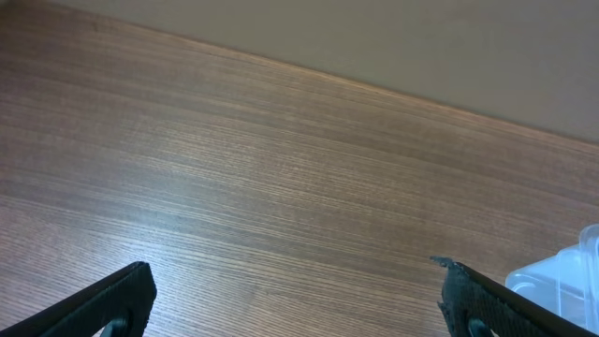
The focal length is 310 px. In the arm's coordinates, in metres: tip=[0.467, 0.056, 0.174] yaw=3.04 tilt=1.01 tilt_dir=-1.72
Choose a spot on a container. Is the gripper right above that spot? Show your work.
Container: pixel (556, 282)
Spot straight below the gripper: (280, 326)
Gap right in the picture ~ 0.255 m
Gap up in the picture ~ 0.038 m
Picture right, in the arm's axes = (cos(yaw), sin(yaw)) = (cos(3.04), sin(3.04)) = (-0.995, 0.101)
Picture up, in the arm's axes = (-sin(yaw), cos(yaw)) = (-0.101, -0.995)
Move = gap right * picture right + gap up * picture up = 0.255 * (-0.995, 0.101) + 0.038 * (-0.101, -0.995) = (-0.258, -0.012) m
Target = tip + move = (0.467, 0.056) + (-0.258, -0.012) = (0.209, 0.044) m
Distance to move = sqrt((-0.258)**2 + (-0.012)**2) = 0.258 m
Lined up (within 0.02 m)? 0.258 >= 0.02, so no
